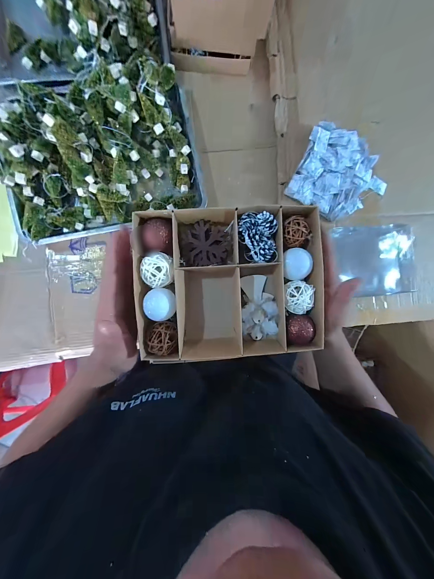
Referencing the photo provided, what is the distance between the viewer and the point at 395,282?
1.808ft

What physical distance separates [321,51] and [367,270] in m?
0.603

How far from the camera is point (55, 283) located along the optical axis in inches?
20.71

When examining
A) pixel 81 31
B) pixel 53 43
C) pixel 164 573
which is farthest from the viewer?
pixel 53 43

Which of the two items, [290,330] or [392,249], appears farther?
[392,249]

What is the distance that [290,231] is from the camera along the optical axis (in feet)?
0.776

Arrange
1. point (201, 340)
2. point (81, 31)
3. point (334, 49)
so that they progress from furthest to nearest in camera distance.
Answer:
point (334, 49) → point (81, 31) → point (201, 340)

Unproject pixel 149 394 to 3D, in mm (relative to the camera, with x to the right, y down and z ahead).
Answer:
(-82, 127, 250)

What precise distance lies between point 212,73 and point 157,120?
0.730ft

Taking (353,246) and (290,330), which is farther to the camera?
(353,246)

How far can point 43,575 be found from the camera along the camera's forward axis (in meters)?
0.133

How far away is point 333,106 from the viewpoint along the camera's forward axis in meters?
0.612

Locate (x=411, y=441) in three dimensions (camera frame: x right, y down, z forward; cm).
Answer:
(20.9, 16.3, 22.1)

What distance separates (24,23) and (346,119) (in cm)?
84.5

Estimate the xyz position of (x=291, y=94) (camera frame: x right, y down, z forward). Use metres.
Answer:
(0.192, -0.506, 0.535)

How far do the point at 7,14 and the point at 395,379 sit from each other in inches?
77.25

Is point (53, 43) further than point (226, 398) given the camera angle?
Yes

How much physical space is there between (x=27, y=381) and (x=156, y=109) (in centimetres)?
157.5

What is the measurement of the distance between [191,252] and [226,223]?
57mm

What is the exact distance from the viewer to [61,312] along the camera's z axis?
21.37 inches

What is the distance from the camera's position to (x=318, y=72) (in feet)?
1.891

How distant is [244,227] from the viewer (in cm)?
23.3

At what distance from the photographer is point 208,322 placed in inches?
10.58
